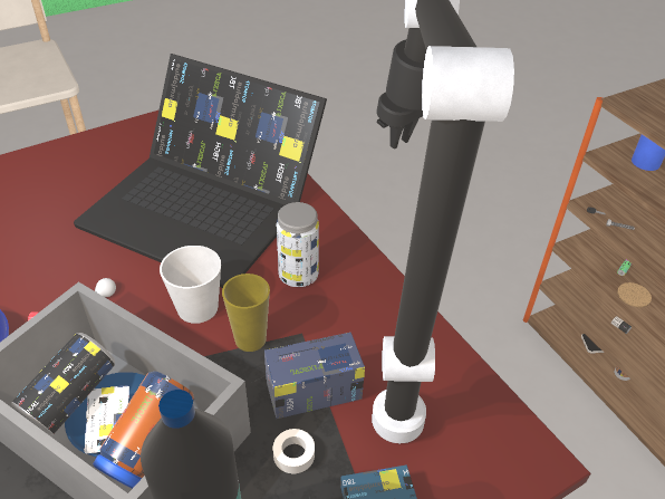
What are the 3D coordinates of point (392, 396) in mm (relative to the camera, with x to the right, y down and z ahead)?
(78, 191, 887)

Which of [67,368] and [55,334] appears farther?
[55,334]

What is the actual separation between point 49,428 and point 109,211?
1.627 ft

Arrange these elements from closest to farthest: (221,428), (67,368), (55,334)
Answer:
(221,428) → (67,368) → (55,334)

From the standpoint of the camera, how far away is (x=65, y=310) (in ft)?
3.117

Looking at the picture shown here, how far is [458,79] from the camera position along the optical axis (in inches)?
19.81

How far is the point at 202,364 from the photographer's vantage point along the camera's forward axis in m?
0.869

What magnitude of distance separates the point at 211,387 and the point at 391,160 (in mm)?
2070

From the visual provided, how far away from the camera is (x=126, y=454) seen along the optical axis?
80.5 centimetres

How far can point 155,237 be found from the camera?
3.930ft

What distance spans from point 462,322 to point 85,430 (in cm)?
150.4

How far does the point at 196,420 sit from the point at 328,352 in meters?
0.343

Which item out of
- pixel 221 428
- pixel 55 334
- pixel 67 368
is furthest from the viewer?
pixel 55 334

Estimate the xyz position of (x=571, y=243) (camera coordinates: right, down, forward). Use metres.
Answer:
(0.698, -0.016, 1.999)

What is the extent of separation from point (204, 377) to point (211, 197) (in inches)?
18.82

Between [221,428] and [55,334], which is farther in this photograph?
[55,334]

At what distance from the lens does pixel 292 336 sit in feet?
3.472

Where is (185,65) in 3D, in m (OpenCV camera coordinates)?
(-0.280, -0.351, 1.309)

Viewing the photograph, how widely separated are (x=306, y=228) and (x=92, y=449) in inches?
16.91

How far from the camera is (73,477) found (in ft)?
2.597

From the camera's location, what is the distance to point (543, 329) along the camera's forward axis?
218.1 cm

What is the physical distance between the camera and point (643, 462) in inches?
73.58
